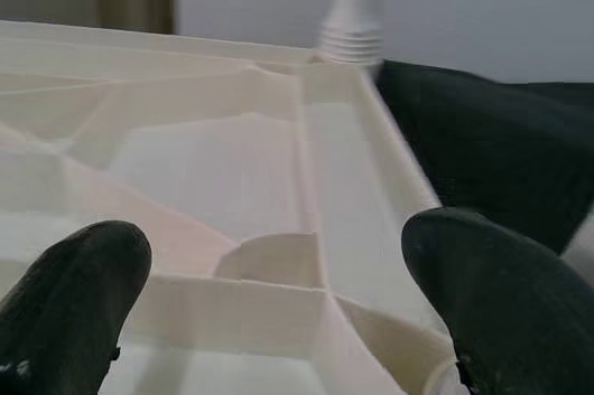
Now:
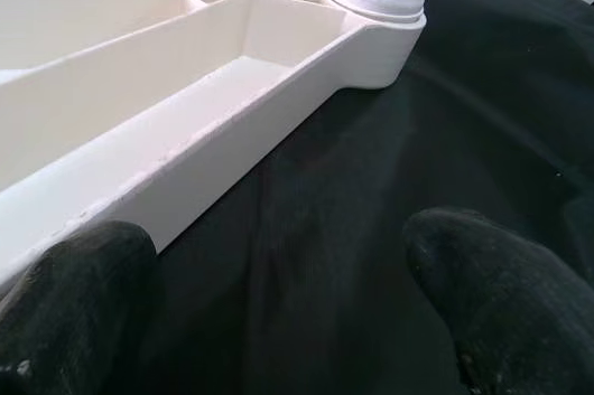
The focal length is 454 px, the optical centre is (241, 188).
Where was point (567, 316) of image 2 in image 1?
on the gripper
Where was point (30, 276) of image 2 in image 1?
on the gripper
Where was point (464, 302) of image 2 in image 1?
on the gripper
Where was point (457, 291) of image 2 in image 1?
on the gripper
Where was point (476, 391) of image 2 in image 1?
on the gripper
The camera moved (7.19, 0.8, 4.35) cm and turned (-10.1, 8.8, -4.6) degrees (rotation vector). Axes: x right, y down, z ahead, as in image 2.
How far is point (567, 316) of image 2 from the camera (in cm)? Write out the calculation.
Match in image 1: it moves with the camera, so can't triangulate
Depth ≈ 6.0 cm
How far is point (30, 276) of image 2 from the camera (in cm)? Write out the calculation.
Match in image 1: it moves with the camera, so can't triangulate
Depth ≈ 7.0 cm
